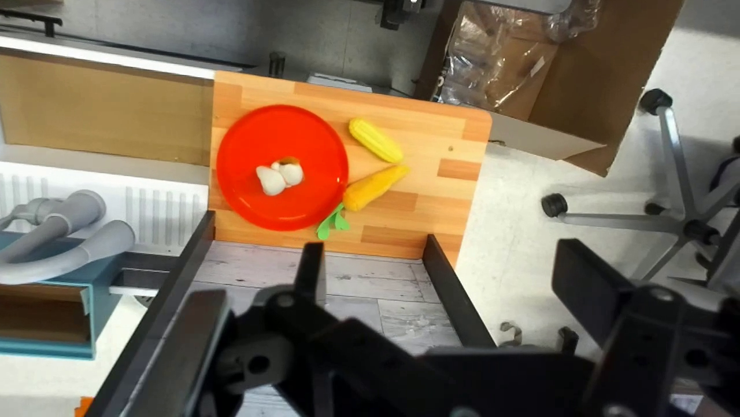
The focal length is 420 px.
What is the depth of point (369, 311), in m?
0.542
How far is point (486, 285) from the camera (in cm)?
132.6
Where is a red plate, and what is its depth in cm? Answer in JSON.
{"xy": [278, 132], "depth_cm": 59.2}
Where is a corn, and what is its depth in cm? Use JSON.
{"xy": [368, 135], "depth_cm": 57.7}
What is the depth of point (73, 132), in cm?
66.6
